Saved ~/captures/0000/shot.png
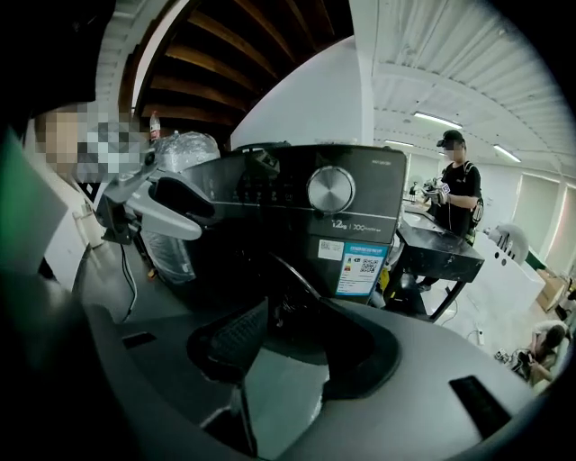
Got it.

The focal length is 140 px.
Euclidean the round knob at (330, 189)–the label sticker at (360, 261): 0.128 meters
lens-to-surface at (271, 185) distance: 0.214 meters
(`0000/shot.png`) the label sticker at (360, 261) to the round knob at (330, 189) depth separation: 0.037 meters
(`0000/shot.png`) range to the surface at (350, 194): 0.166 meters
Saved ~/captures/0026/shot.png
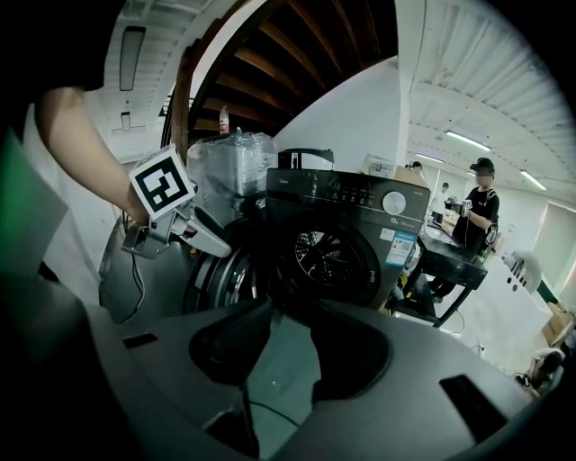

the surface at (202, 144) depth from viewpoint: 0.706 meters
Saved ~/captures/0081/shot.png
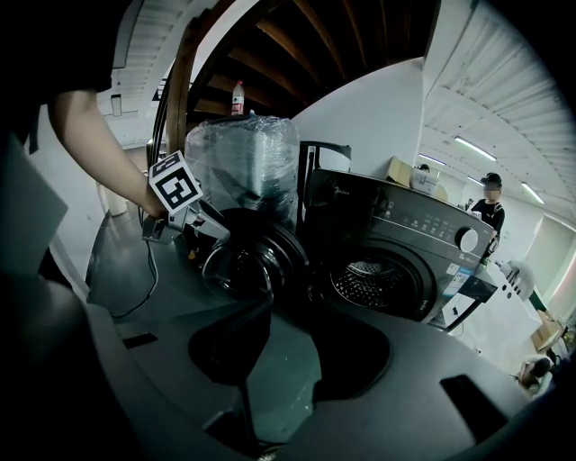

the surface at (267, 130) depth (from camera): 0.526 meters
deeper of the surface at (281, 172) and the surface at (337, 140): the surface at (337, 140)
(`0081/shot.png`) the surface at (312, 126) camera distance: 1.424 meters
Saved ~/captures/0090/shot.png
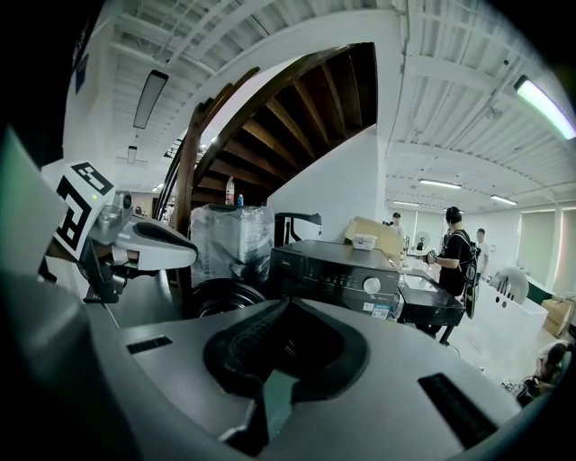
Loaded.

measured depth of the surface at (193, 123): 1.083 meters
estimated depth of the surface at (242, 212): 0.882 meters
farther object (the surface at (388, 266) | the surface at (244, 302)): the surface at (244, 302)
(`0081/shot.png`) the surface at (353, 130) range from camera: 1.248 meters
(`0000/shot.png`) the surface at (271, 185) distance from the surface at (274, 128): 1.618 meters
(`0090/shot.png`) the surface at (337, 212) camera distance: 1.836 meters
